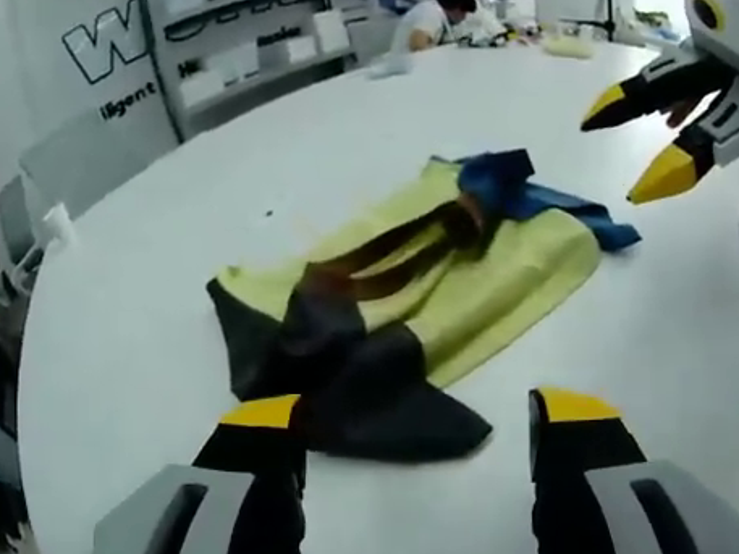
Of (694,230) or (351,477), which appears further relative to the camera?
(694,230)

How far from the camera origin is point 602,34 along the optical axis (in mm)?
1244

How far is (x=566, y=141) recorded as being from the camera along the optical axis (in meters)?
0.400

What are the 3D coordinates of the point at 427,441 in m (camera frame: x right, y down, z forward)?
(0.028, 0.090, 0.169)

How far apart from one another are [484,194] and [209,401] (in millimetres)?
269

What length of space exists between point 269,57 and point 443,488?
2562 mm

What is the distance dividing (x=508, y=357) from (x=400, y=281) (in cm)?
9.4

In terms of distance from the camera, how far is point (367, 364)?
0.193 meters

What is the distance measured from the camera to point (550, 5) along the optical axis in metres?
3.110

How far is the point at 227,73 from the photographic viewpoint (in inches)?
69.90

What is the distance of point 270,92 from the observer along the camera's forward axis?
2265mm

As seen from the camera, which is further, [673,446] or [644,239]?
[644,239]

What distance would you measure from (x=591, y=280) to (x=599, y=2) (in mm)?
2209

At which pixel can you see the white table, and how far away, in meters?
(679, 336), 0.171 meters

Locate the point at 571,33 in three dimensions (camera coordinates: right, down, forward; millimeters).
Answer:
(997, -1247, 1201)

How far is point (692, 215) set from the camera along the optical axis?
24.3cm

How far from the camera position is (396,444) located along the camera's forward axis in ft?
0.557

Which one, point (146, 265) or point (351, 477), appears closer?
point (351, 477)
